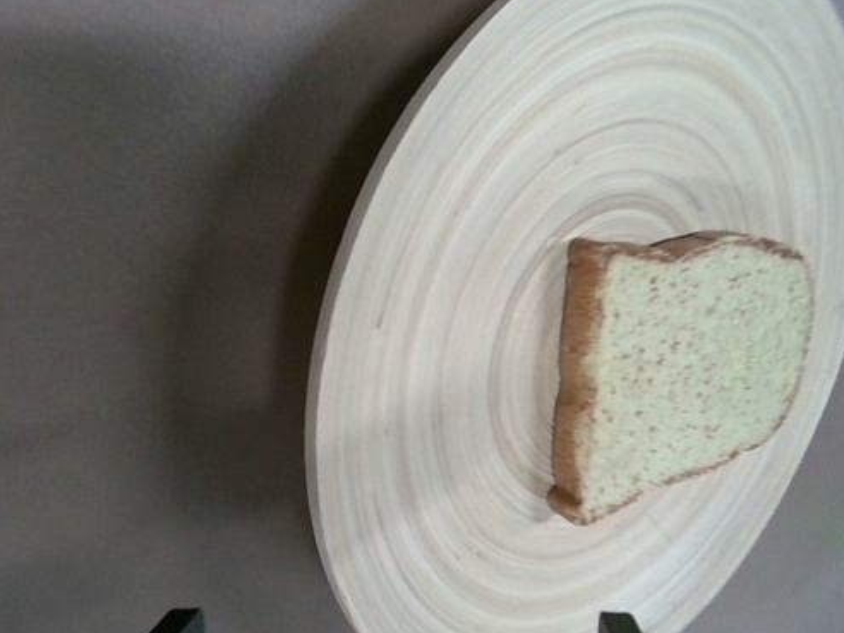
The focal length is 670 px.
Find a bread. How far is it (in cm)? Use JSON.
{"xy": [687, 331], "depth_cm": 28.1}
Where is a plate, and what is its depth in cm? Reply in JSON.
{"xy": [633, 110], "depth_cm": 23.9}
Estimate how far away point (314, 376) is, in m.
0.175
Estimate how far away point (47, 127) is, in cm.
15.2
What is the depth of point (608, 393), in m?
0.268
